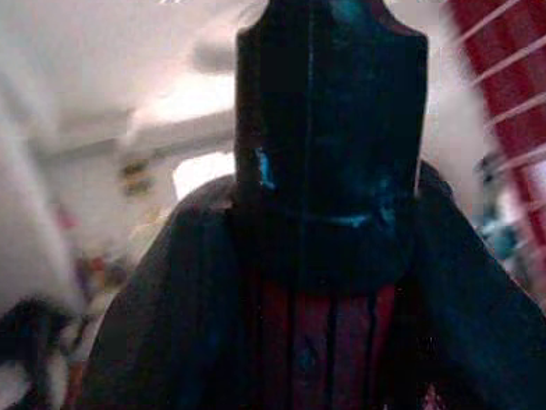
Estimate the distance from the camera to the spot at pixel column 325, row 333. (in centimetres)

6.8

Estimate the distance from the camera to the spot at pixel column 297, row 380. (in centimetres)

7.1

Estimate the distance from the camera to the spot at pixel column 247, row 120. (in centimetres)

7.3

Estimate the distance from the camera to the spot at pixel column 436, row 246. (in centimetres)

6.6

Estimate the distance from the camera to the spot at pixel column 368, row 223. (in centimetres)

6.3

Estimate the distance from the camera to the spot at pixel column 432, row 317. (in centimetres)

6.2

What's the depth to the spot at pixel column 269, row 282, in centimetres?

6.7

What's the straight distance from the spot at pixel column 297, row 380 over to the spot at pixel column 368, row 223, in centimetres?

2.2

